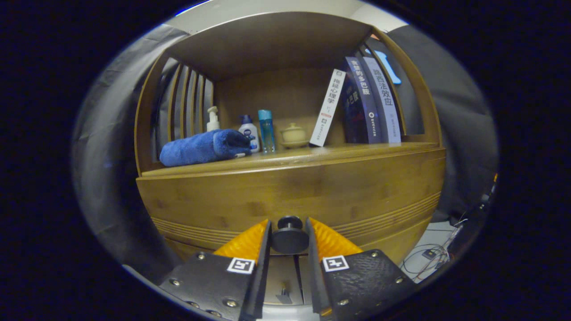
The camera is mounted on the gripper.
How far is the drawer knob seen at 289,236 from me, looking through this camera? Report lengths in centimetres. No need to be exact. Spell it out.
Twelve centimetres

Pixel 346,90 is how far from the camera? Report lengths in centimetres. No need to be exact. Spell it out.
Thirty-three centimetres

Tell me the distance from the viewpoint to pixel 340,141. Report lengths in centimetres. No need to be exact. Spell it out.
Forty-seven centimetres

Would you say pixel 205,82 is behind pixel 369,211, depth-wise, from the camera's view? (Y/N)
Y

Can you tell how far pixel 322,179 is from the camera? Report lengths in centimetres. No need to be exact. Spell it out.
Sixteen centimetres

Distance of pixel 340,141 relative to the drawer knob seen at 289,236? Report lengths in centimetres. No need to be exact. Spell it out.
Forty-three centimetres

